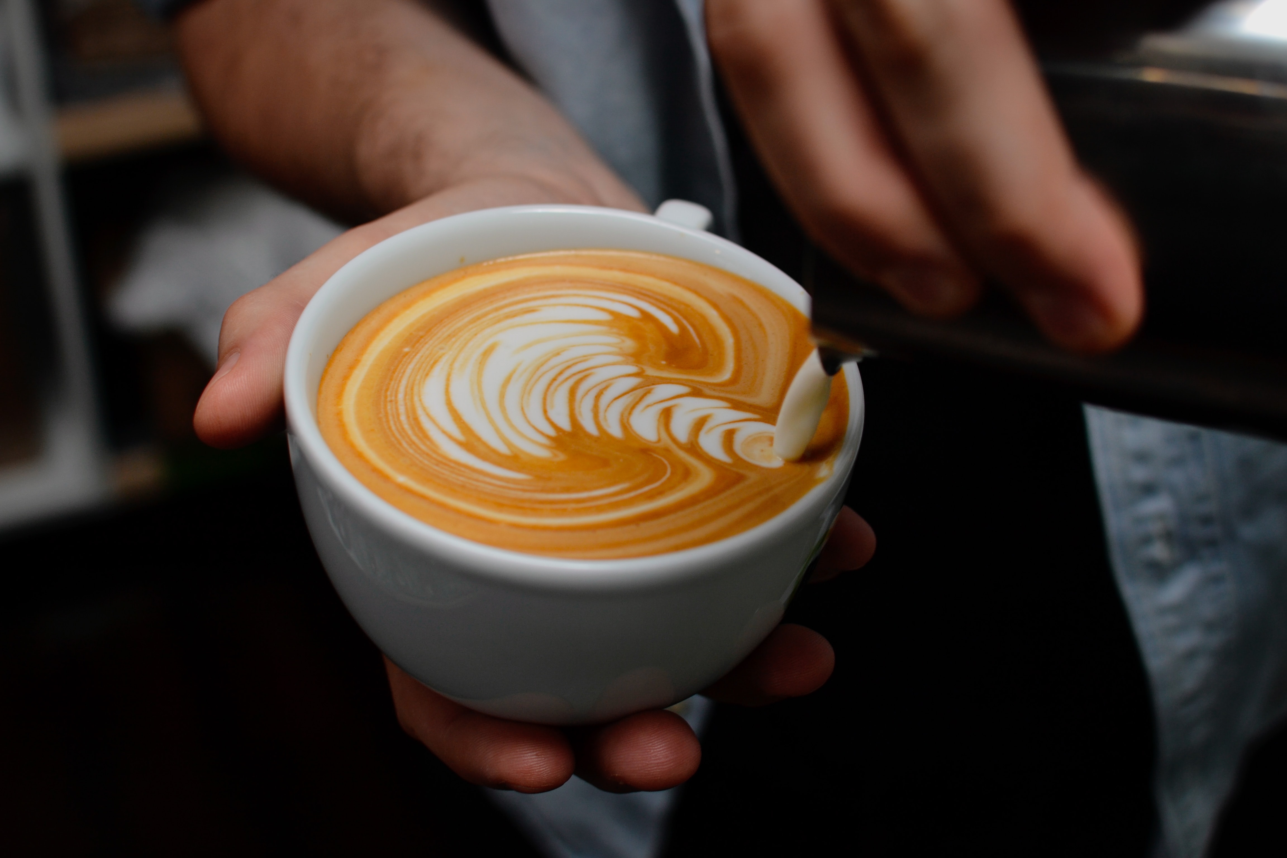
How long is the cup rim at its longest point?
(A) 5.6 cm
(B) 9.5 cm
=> (B)
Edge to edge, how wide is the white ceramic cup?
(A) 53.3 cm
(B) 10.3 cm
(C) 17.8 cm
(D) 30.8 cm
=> (B)
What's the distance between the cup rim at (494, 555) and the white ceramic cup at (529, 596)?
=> 0.9 cm
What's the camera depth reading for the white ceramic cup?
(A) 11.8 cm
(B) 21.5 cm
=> (B)
